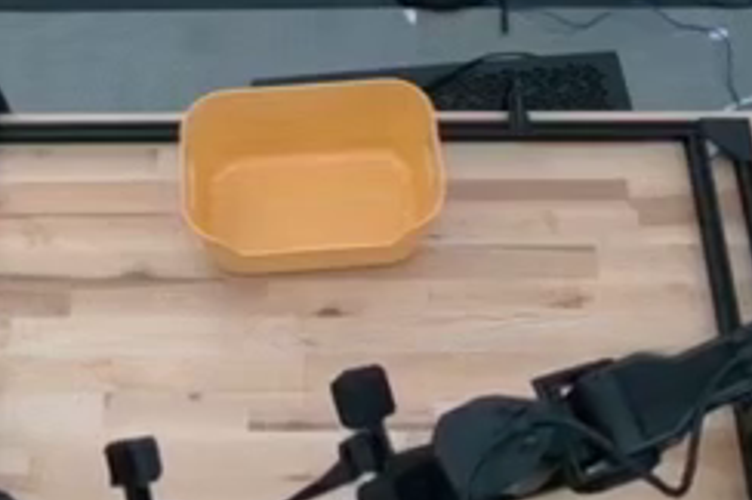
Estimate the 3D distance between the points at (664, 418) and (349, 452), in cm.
21.7
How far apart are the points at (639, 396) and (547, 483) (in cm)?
8.5
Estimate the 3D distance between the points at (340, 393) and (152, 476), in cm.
14.8
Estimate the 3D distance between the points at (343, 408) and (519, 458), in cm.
14.7
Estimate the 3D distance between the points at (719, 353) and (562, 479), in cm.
13.5
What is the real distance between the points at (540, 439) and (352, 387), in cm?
15.0
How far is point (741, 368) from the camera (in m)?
0.646
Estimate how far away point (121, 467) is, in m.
0.722
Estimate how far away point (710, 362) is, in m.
0.653
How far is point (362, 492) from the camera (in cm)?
65.1
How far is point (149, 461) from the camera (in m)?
0.706
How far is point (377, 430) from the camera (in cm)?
71.9
